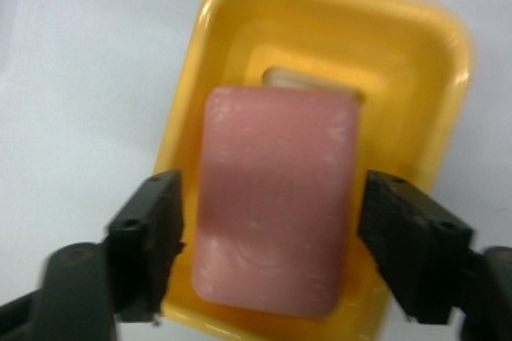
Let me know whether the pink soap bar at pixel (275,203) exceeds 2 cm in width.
yes
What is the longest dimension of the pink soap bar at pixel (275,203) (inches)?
2.5 in
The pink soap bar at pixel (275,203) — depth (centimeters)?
9.0 cm
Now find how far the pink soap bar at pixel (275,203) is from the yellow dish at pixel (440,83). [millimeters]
70 mm
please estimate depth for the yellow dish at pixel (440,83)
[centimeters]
10.6 cm
